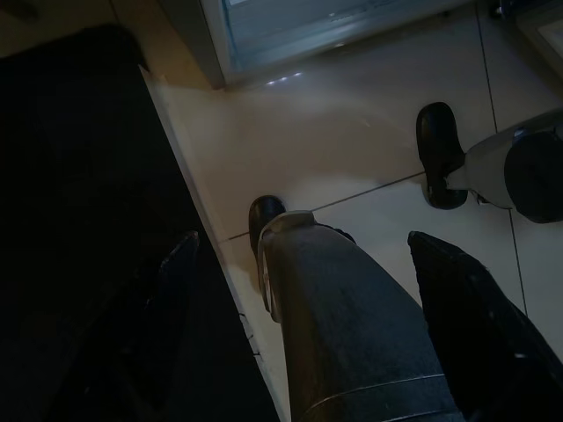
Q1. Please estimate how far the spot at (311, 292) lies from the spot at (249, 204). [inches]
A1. 17.6 in.

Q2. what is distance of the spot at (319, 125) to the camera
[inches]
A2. 23.6 in.

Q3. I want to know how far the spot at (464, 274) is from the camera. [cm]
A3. 8.0 cm.

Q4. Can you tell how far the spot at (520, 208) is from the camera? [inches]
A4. 13.8 in.

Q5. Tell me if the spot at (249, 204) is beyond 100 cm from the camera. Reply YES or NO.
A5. NO.

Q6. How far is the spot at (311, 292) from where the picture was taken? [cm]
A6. 17.1 cm.

